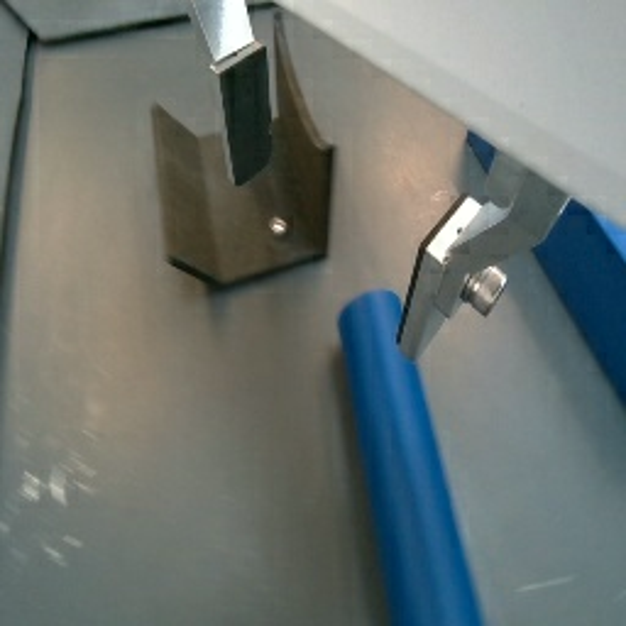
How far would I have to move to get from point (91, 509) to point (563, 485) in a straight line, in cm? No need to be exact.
26 cm

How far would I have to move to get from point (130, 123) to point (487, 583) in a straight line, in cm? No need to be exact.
37 cm

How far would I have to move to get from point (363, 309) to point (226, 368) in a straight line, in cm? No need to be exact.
9 cm

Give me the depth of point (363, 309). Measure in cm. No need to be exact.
21 cm

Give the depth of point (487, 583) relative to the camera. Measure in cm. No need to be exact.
19 cm

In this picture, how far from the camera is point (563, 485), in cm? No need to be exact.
21 cm

